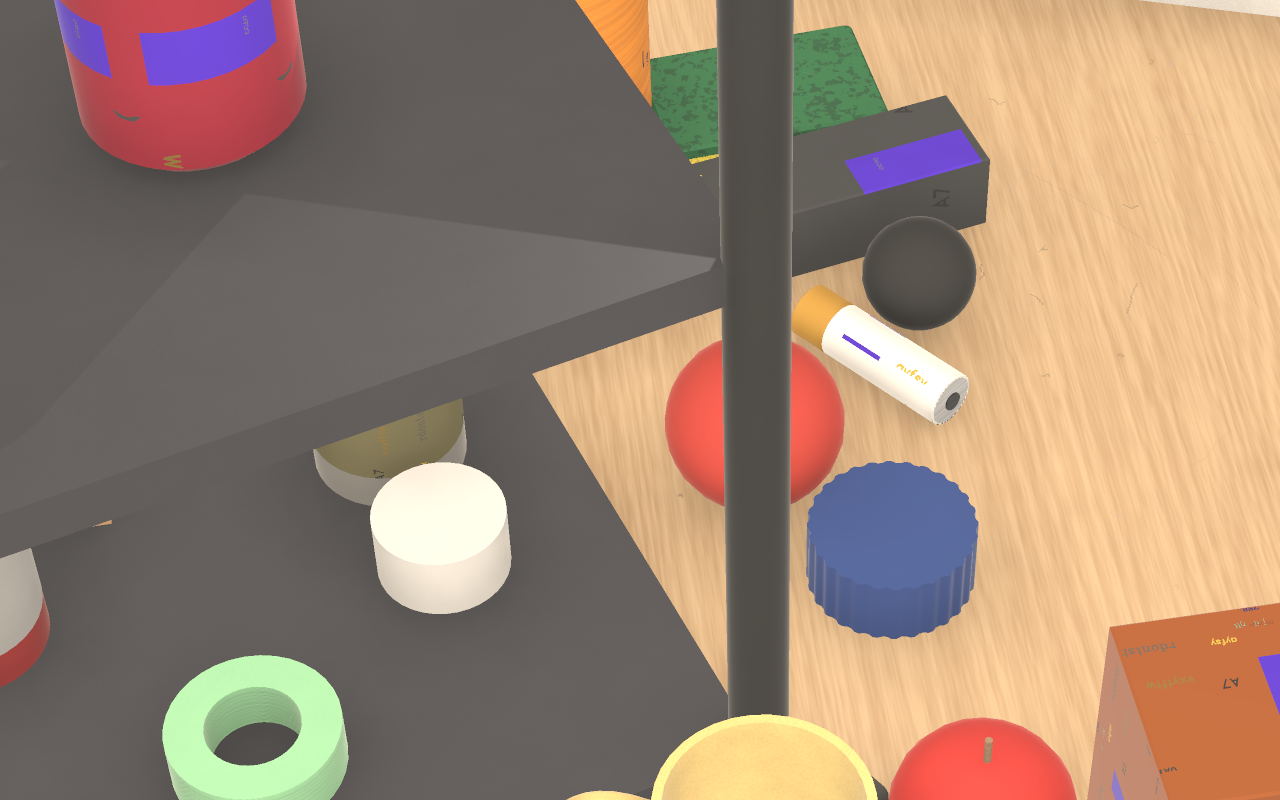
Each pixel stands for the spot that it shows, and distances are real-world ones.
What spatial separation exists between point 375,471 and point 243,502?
5.2cm

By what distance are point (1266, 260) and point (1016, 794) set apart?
31.8 cm

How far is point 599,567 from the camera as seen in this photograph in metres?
1.038

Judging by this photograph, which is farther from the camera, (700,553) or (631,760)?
(700,553)

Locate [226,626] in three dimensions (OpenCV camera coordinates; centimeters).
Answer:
(-14.1, 7.7, 102.5)

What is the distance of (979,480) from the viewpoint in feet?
3.549

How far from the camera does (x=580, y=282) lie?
0.817 meters

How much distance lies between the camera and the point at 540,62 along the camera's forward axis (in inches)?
34.70

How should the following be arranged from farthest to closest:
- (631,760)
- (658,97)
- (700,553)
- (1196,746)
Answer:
(658,97) → (700,553) → (631,760) → (1196,746)

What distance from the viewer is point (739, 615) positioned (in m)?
0.923

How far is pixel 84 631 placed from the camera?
1.026m

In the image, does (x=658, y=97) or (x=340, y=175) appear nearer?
(x=340, y=175)

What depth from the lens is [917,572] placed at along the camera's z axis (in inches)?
40.10

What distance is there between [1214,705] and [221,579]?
1.245 ft

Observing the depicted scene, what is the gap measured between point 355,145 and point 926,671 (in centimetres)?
29.4

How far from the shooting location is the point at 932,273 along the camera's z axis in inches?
43.48

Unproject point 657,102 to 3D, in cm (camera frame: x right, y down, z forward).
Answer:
(0.7, -11.7, 118.4)
